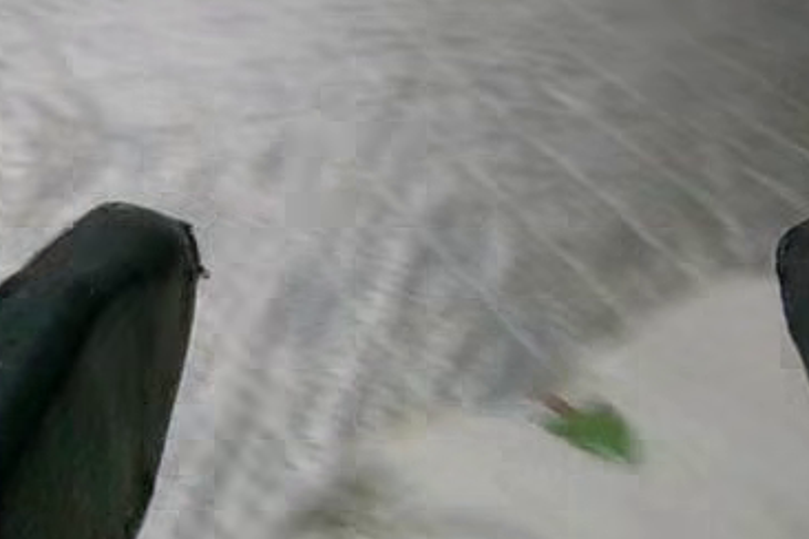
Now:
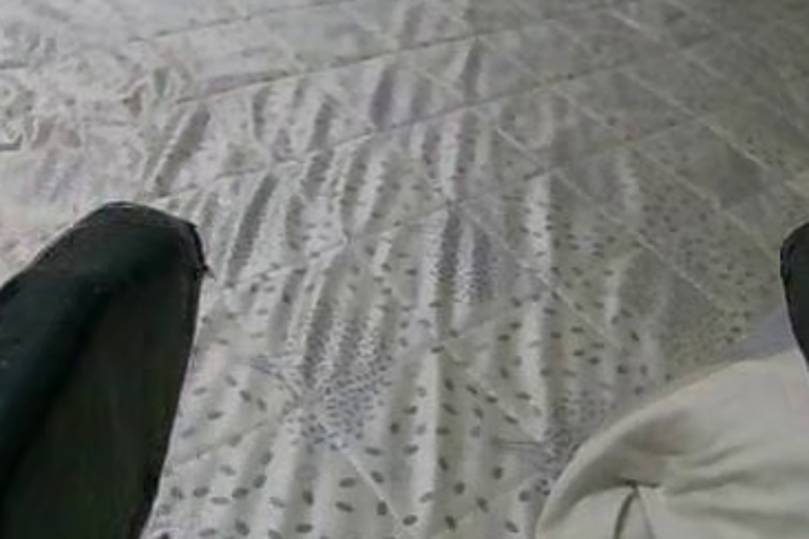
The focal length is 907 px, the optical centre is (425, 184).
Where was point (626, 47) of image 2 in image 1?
[547, 120]
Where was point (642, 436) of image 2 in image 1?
[353, 480]
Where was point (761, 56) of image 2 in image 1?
[690, 136]
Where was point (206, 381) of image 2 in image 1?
hidden
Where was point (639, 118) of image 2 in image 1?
[534, 187]
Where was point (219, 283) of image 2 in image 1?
hidden
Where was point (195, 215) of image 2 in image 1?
hidden
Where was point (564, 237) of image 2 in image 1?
[412, 295]
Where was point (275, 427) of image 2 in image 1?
hidden
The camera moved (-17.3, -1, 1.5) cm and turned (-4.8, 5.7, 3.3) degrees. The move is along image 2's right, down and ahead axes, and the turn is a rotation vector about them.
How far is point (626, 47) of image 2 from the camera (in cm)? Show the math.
Same point in image 1: (547, 120)
Lens distortion: small
With the camera's turn undone = (547, 120) rotated by (4.8, -5.7, -3.3) degrees = (451, 39)
Parallax in x = 451 − 626 = -175 px
Pixels from centre = 451 − 425 = 26 px
Depth = (focal length × move right − pixels from centre × move ahead) ÷ parallax = (907 × (-17.3) − 26 × 1.5) ÷ (-175) = (-15691.1 − 39) ÷ (-175) = -15730.1 ÷ (-175) = 89.9 cm
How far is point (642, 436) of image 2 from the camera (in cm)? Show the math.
Same point in image 1: (353, 480)
Lens distortion: small
With the camera's turn undone = (353, 480) rotated by (4.8, -5.7, -3.3) degrees = (279, 407)
Parallax in x = 279 − 642 = -363 px
Pixels from centre = 279 − 425 = -146 px
Depth = (focal length × move right − pixels from centre × move ahead) ÷ parallax = (907 × (-17.3) − (-146) × 1.5) ÷ (-363) = (-15691.1 − (-219)) ÷ (-363) = -15472.1 ÷ (-363) = 42.6 cm
